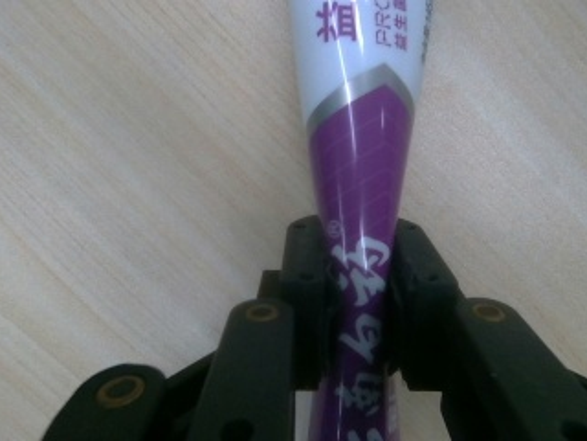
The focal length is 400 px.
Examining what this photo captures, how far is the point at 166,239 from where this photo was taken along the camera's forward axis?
12.1 cm

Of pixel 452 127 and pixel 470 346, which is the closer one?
pixel 470 346

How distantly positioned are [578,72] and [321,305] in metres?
0.10

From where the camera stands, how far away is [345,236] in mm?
77

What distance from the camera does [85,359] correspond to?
0.424 ft

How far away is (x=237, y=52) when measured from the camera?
0.363 feet

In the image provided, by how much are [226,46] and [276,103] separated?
0.80 inches

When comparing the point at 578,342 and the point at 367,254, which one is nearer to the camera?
the point at 367,254

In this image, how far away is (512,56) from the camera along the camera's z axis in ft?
0.34

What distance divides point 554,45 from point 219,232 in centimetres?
10.7

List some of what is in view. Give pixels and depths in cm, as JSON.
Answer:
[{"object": "tube", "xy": [356, 138], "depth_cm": 7.4}]

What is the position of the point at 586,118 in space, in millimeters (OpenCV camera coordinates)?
(81, -28, 106)

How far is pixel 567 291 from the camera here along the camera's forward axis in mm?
114

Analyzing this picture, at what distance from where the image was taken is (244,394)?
0.05 meters

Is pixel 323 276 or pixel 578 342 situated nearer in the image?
pixel 323 276

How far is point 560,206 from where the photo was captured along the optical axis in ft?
0.36

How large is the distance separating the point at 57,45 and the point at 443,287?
0.12m

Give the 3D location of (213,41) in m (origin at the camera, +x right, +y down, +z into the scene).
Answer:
(-0.022, -0.049, 0.111)
